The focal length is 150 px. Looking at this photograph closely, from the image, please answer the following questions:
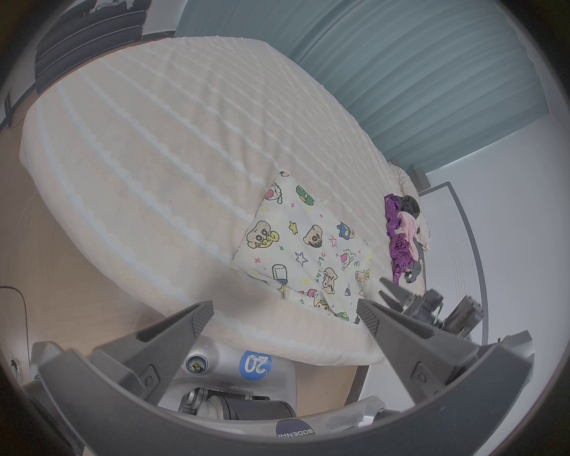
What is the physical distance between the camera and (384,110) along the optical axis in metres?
1.016

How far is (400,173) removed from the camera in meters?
1.103

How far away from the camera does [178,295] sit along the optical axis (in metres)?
0.165

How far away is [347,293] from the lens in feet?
0.944

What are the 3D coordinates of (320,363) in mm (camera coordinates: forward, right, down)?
(275, 82, 308)

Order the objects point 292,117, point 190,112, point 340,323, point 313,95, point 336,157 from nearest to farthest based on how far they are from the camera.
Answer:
point 190,112
point 340,323
point 292,117
point 336,157
point 313,95

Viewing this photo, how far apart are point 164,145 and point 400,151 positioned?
6.362ft

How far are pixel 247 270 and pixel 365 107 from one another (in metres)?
1.639

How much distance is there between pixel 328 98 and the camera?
0.798 metres

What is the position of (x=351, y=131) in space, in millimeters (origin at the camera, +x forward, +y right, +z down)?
(780, 400, -579)

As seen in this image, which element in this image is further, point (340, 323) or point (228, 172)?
point (340, 323)

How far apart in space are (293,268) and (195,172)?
0.715 feet

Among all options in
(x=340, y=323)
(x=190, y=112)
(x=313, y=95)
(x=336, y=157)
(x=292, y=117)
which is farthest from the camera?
(x=313, y=95)

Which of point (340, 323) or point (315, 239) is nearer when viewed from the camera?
point (315, 239)

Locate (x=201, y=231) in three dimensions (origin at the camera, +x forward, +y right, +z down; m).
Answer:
(0.204, -0.118, 0.004)

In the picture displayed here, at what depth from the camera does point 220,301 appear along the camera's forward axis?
0.193 meters

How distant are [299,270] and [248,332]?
0.407ft

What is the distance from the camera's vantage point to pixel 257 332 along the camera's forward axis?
0.688 feet

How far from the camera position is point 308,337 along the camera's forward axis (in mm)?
252

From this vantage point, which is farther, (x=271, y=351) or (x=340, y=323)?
(x=340, y=323)

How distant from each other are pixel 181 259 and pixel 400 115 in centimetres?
178.7

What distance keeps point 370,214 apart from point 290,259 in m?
0.463

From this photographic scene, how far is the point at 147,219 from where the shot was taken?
16.5 cm
